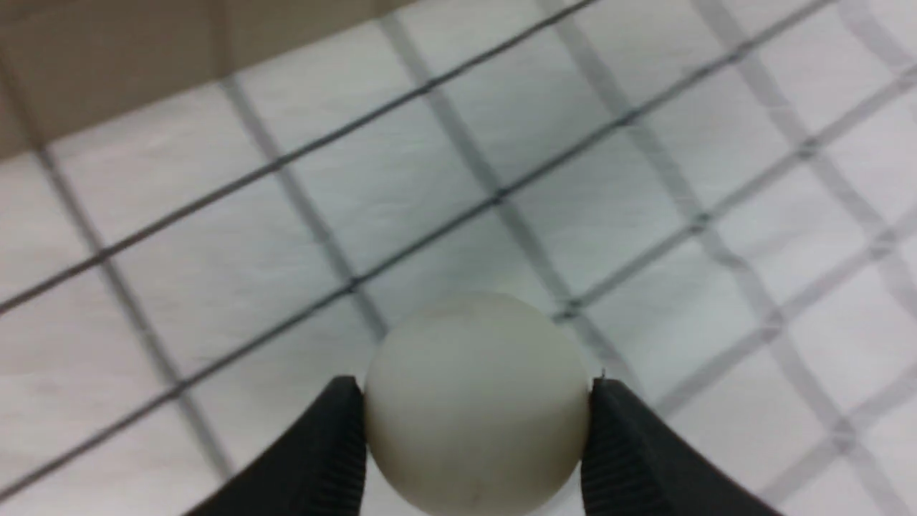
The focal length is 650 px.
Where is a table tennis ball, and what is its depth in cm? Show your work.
Pixel: (478, 378)
Opposite edges: (365, 404), (587, 404)
Size in pixels = 587 - 365 = 222 px
True size: about 3.9 cm
Distance = focal length * true size / size in pixels = 650 * 3.9 / 222 = 11.4 cm
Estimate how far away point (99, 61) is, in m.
0.17
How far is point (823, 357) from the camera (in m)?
0.20
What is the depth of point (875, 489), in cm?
19.4
